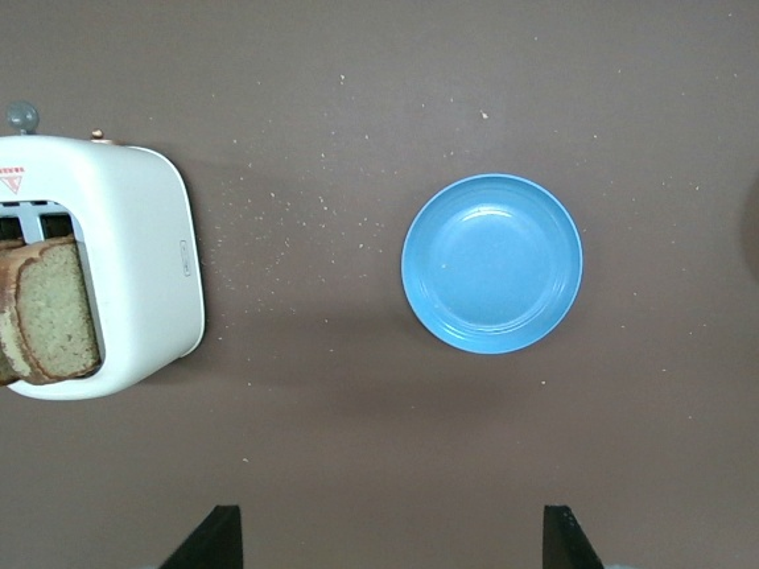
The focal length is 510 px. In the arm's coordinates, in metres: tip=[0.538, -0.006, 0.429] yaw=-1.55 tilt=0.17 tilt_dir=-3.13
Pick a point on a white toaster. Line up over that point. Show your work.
White toaster: at (139, 264)
Spot straight below the gripper: (417, 281)
Gap right in the image ≈ -0.241 m
Gap up in the image ≈ 0.043 m
Image right, in the arm's axes = (cos(yaw), sin(yaw)) = (cos(-1.55), sin(-1.55)) = (0.021, -1.000)
Image up, in the arm's axes = (-sin(yaw), cos(yaw)) = (1.000, 0.021)
Move = gap right × image right + gap up × image up = -0.241 × (0.021, -1.000) + 0.043 × (1.000, 0.021) = (0.038, 0.242) m
Target = tip + move = (0.538, -0.006) + (0.038, 0.242) = (0.576, 0.236) m
Length of the move = √(0.038² + 0.242²) = 0.245 m
Lined up to begin with (within 0.02 m)? 0.245 ≥ 0.02, so no
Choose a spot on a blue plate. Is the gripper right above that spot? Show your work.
Blue plate: at (491, 262)
Spot straight below the gripper: (417, 281)
Gap right in the image ≈ 0.084 m
Gap up in the image ≈ 0.018 m
Image right, in the arm's axes = (cos(yaw), sin(yaw)) = (cos(-1.55), sin(-1.55)) = (0.021, -1.000)
Image up, in the arm's axes = (-sin(yaw), cos(yaw)) = (1.000, 0.021)
Move = gap right × image right + gap up × image up = 0.084 × (0.021, -1.000) + 0.018 × (1.000, 0.021) = (0.020, -0.084) m
Target = tip + move = (0.538, -0.006) + (0.020, -0.084) = (0.558, -0.090) m
Length of the move = √(0.020² + (-0.084)²) = 0.086 m
Lined up (within 0.02 m)? 0.086 ≥ 0.02, so no
